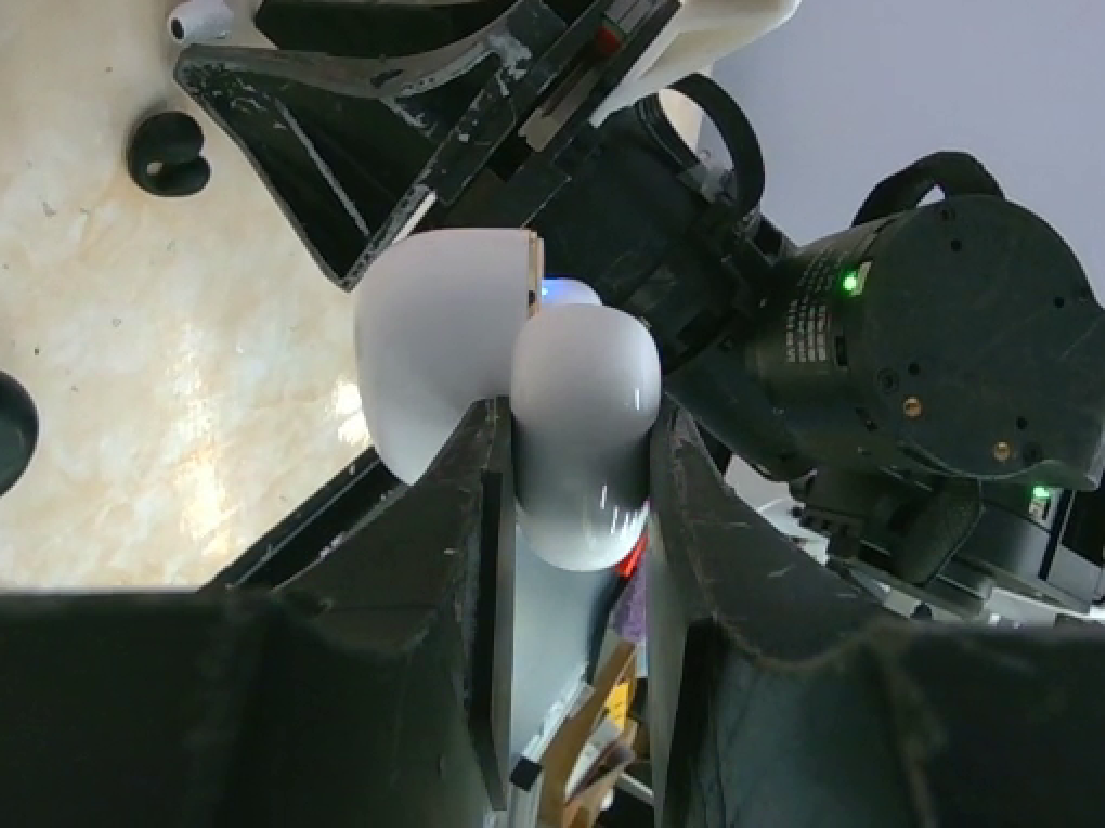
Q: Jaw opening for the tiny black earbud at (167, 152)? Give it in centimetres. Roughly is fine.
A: Around 2 centimetres.
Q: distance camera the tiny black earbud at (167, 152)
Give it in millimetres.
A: Around 267 millimetres.
